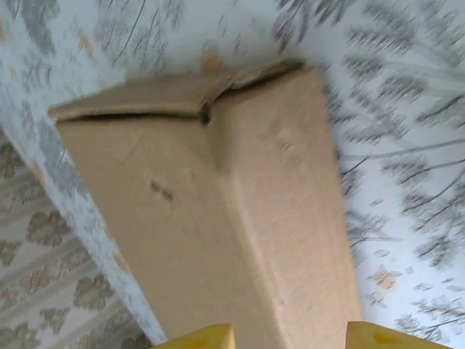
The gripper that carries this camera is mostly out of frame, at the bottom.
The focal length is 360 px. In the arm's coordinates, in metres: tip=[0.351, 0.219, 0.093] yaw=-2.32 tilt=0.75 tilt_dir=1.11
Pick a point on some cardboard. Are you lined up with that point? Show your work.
Cardboard: pixel (208, 172)
Going straight down, the gripper lands at: (423, 202)
Error right in the picture ≈ -0.056 m
Error up in the picture ≈ 0.019 m
Picture right, in the arm's axes = (cos(yaw), sin(yaw)) = (cos(-2.32), sin(-2.32)) = (-0.681, -0.732)
Picture up, in the arm's axes = (-sin(yaw), cos(yaw)) = (0.732, -0.681)
Move = error right * picture right + error up * picture up = -0.056 * (-0.681, -0.732) + 0.019 * (0.732, -0.681) = (0.052, 0.028) m
Goal = tip + move = (0.351, 0.219) + (0.052, 0.028) = (0.403, 0.247) m
Distance to move = sqrt(0.052^2 + 0.028^2) = 0.059 m
Lined up (within 0.02 m)? 0.059 >= 0.02, so no
